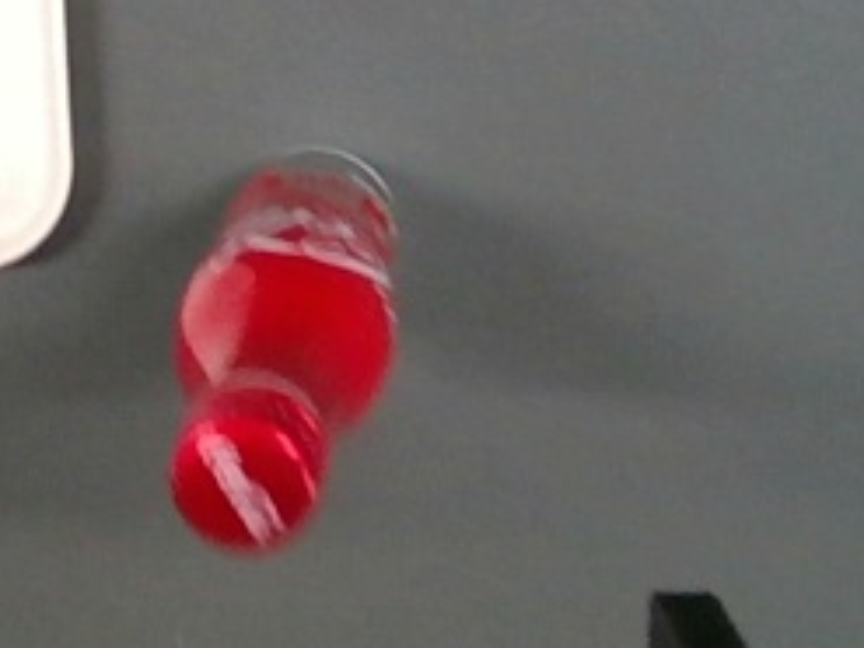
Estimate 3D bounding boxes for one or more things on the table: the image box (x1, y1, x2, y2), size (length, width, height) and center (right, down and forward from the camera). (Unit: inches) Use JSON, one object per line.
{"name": "red soda bottle", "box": [171, 151, 395, 550], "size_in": [1.8, 1.5, 7.5], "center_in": [-1.3, -0.3, 13.0]}

